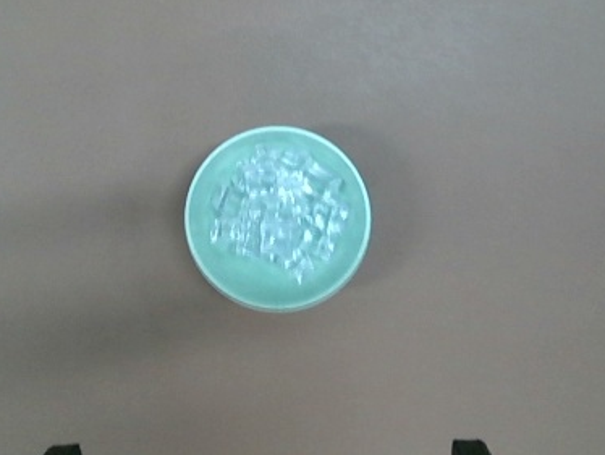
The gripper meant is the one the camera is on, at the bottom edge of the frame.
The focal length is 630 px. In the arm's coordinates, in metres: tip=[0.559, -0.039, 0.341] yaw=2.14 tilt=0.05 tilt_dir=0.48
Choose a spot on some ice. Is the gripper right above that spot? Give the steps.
Ice: at (282, 208)
Going straight down, the gripper lands at: (293, 233)
Offset right in the image ≈ -0.009 m
Offset up in the image ≈ 0.020 m
Image right, in the arm's axes = (cos(yaw), sin(yaw)) = (cos(2.14), sin(2.14)) = (-0.539, 0.842)
Image up, in the arm's axes = (-sin(yaw), cos(yaw)) = (-0.842, -0.539)
Move = offset right · image right + offset up · image up = -0.009 · (-0.539, 0.842) + 0.020 · (-0.842, -0.539) = (-0.012, -0.018) m
Target = tip + move = (0.559, -0.039) + (-0.012, -0.018) = (0.547, -0.057) m
Length of the move = √((-0.012)² + (-0.018)²) = 0.022 m
Lined up (within 0.02 m)? 0.022 ≥ 0.02, so no
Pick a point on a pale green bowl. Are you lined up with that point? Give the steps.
Pale green bowl: at (258, 284)
Going straight down, the gripper lands at: (293, 233)
Offset right in the image ≈ -0.028 m
Offset up in the image ≈ -0.038 m
Image right, in the arm's axes = (cos(yaw), sin(yaw)) = (cos(2.14), sin(2.14)) = (-0.539, 0.842)
Image up, in the arm's axes = (-sin(yaw), cos(yaw)) = (-0.842, -0.539)
Move = offset right · image right + offset up · image up = -0.028 · (-0.539, 0.842) + (-0.038) · (-0.842, -0.539) = (0.047, -0.003) m
Target = tip + move = (0.559, -0.039) + (0.047, -0.003) = (0.606, -0.042) m
Length of the move = √(0.047² + (-0.003)²) = 0.047 m
Lined up (within 0.02 m)? 0.047 ≥ 0.02, so no
